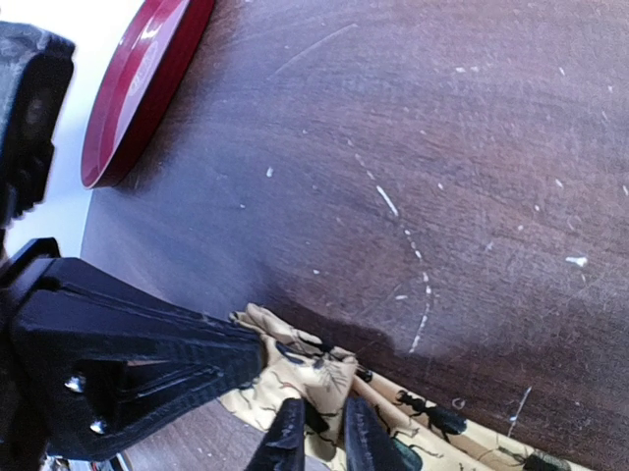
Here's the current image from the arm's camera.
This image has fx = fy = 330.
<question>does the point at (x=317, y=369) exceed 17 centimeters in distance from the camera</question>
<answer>No.</answer>
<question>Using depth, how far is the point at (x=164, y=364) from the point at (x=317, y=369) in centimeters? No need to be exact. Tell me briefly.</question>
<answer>Roughly 6 centimeters in a straight line.</answer>
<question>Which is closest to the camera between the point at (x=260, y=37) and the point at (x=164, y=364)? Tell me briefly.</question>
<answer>The point at (x=164, y=364), it seems.</answer>
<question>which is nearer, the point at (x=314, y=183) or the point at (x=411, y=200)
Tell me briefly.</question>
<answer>The point at (x=411, y=200) sits closer.</answer>
